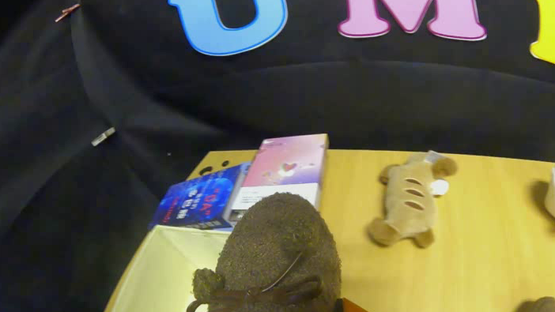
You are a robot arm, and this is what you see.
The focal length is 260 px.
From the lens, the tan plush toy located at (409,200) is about 39.9 cm away.
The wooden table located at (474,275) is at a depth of 28.6 cm.
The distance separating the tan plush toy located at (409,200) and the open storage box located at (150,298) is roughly 48.0 cm.
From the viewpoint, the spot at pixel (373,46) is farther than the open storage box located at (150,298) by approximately 22.4 cm.
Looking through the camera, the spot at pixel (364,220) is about 46.8 cm away.
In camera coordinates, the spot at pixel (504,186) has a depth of 41.7 cm.
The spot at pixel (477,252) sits 32.0 cm from the camera.
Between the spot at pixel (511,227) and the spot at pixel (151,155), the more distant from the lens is the spot at pixel (151,155).
